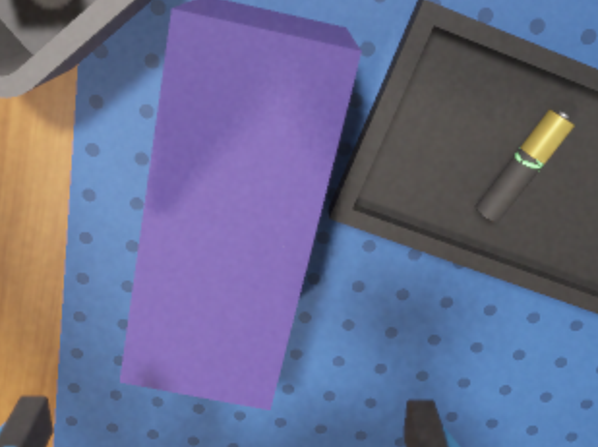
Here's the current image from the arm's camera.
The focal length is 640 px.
Depth comparison of the block located at [233, 196] and the tray located at [585, 198]: the farther is the tray.
Relative to the camera, the spot at pixel [271, 107] sits at a depth of 173 mm.
Of the pair the spot at pixel [515, 343] and the battery located at [525, 165], the one farther out is the spot at pixel [515, 343].
The distance from the camera to the spot at pixel [420, 227] is 250 mm.
The camera is separated from the spot at pixel [93, 134] by 238 mm.
The camera sees the spot at pixel [368, 124] at a depth of 228 mm.
Relative to the camera, the spot at pixel [509, 161] sits at a depth of 235 mm.
